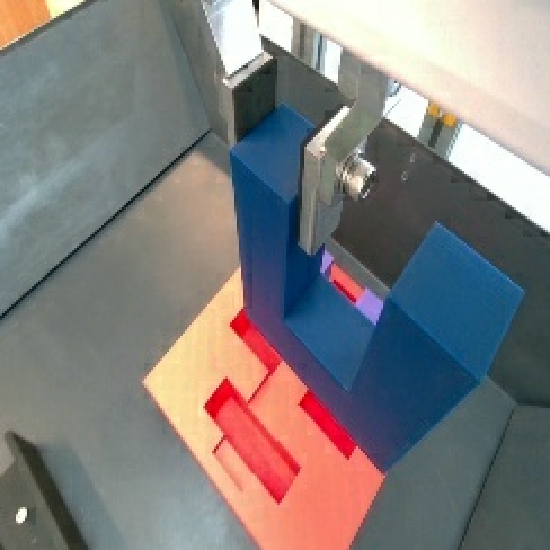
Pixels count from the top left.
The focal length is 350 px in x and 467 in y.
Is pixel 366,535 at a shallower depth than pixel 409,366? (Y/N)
N
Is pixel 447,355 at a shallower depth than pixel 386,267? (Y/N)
Y
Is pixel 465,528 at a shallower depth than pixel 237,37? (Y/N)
N
